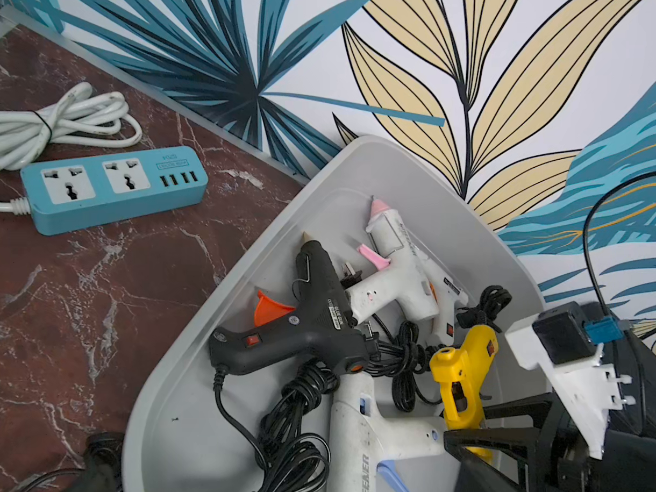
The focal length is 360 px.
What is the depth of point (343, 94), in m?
0.42
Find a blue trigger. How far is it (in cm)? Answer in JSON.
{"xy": [387, 469], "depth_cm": 33.9}
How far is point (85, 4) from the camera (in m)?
0.40
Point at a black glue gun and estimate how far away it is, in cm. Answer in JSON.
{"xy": [319, 329], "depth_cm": 33.0}
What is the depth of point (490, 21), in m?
0.34
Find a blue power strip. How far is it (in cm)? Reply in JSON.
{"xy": [93, 191], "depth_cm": 31.8}
